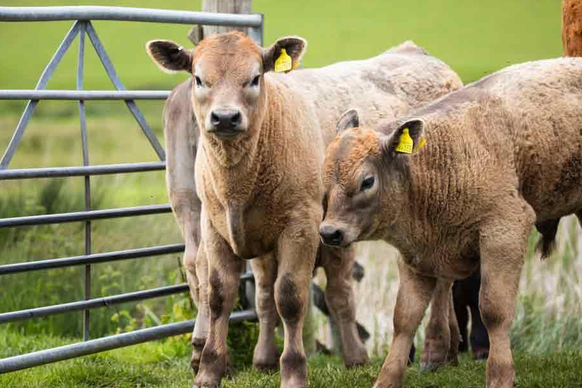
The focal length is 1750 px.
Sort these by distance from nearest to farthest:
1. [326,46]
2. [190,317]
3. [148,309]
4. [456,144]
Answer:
[456,144]
[190,317]
[148,309]
[326,46]

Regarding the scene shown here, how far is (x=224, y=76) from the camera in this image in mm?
11235

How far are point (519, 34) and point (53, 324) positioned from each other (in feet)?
99.3

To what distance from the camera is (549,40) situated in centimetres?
4457

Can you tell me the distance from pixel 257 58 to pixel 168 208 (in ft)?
11.4

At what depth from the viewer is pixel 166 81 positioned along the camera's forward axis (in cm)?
5687

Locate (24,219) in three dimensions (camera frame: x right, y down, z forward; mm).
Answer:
(-1900, 184, 12445)

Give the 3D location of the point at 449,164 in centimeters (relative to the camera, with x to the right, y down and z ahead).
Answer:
(105, -19, 1153)

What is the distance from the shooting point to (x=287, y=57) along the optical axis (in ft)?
38.9

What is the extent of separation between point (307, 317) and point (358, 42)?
34914mm

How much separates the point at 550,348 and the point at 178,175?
479 cm

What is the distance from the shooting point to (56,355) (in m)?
12.5

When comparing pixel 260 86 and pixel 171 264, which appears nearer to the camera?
pixel 260 86

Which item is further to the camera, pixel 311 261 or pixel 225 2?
pixel 225 2

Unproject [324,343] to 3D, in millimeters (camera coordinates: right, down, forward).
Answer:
(361, 1591, 18622)

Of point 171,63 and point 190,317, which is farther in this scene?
point 190,317

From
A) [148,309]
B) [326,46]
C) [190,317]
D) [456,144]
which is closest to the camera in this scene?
[456,144]

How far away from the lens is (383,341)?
1784 cm

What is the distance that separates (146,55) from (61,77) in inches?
128

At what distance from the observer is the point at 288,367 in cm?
1183

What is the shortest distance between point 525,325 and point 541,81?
5.70 metres

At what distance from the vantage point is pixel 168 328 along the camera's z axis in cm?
1413

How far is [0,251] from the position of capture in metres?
19.8
